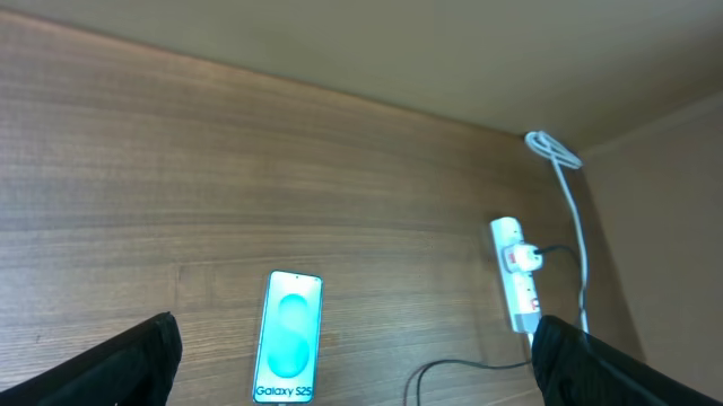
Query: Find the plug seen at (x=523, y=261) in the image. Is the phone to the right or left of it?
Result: left
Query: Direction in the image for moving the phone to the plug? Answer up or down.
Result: up
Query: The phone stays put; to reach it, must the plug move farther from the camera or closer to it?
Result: closer
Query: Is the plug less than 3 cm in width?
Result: No.
